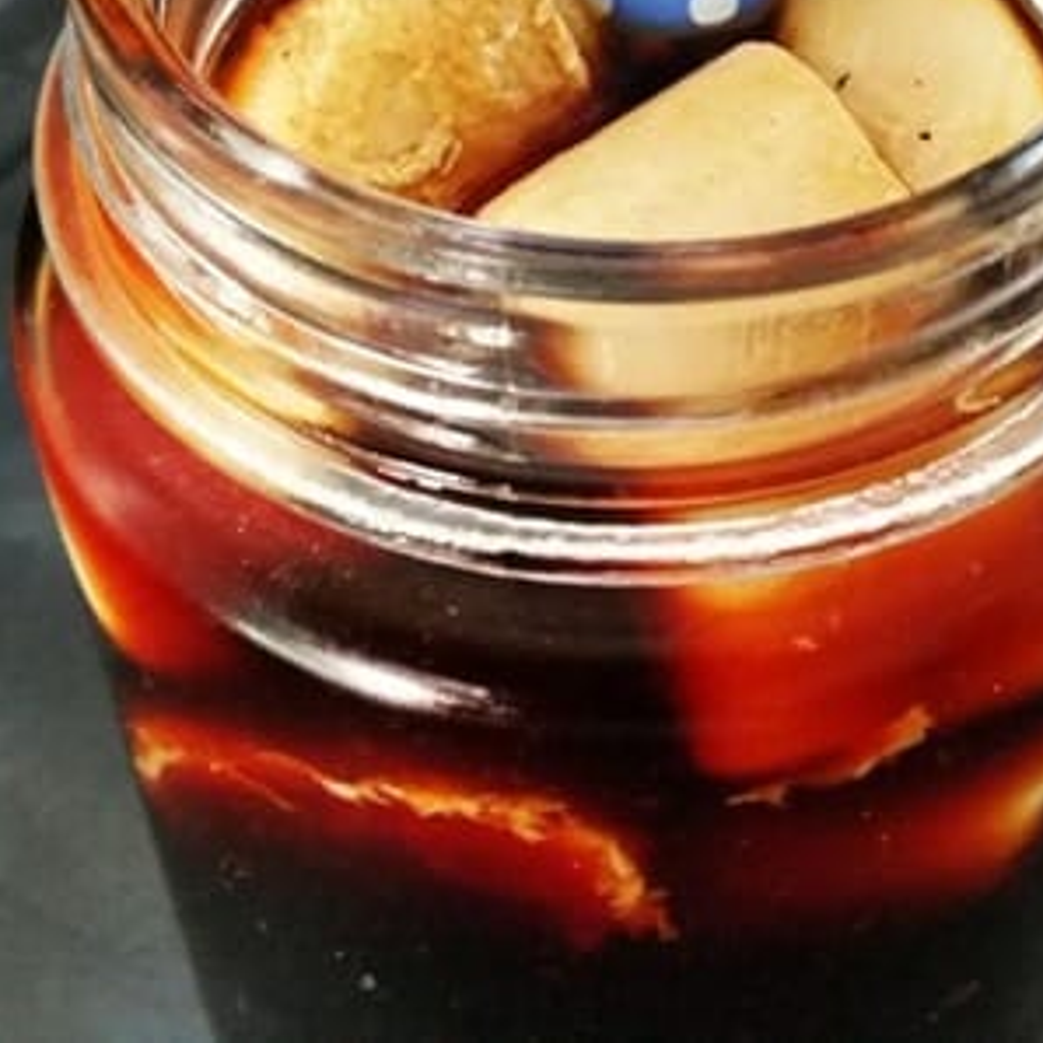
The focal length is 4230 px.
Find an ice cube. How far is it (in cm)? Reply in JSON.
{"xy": [407, 820], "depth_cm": 24.6}
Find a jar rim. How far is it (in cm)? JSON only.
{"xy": [586, 264], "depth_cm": 22.2}
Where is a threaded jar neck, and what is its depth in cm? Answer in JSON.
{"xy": [491, 313], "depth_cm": 22.5}
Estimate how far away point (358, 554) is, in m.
0.238
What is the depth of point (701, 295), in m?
0.222
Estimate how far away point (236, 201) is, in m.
0.229
